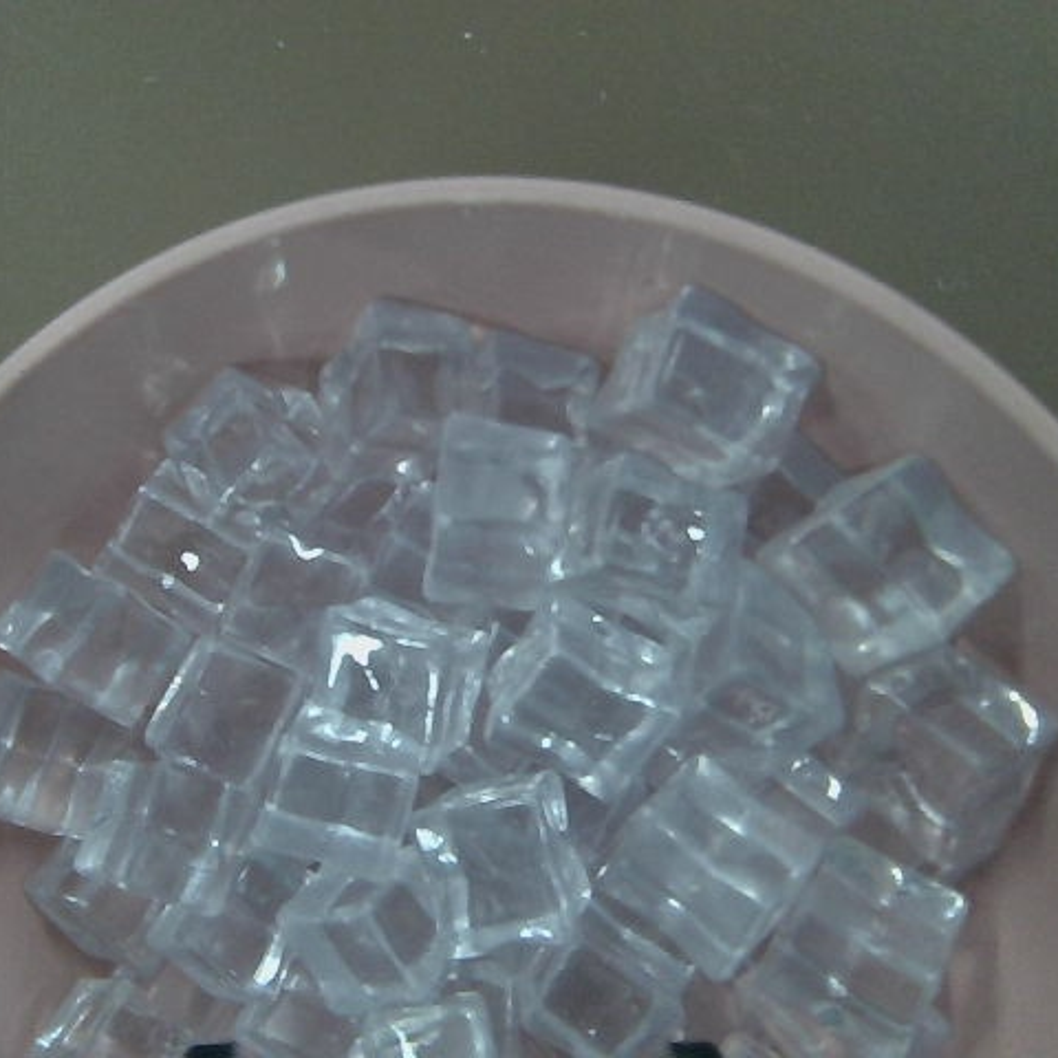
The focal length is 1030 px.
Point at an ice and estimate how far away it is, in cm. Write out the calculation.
Location: (889, 563)
Edge pixels: (817, 623), (960, 505)
Apparent span = sqrt((960 - 817)**2 + (623 - 505)**2) = 185 px
Real span ~ 2.6 cm
Depth = focal length * real span / apparent span = 1030 * 2.6 / 185 = 14.5 cm
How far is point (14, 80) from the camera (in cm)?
24.5
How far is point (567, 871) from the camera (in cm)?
16.8
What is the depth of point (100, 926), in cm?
19.3
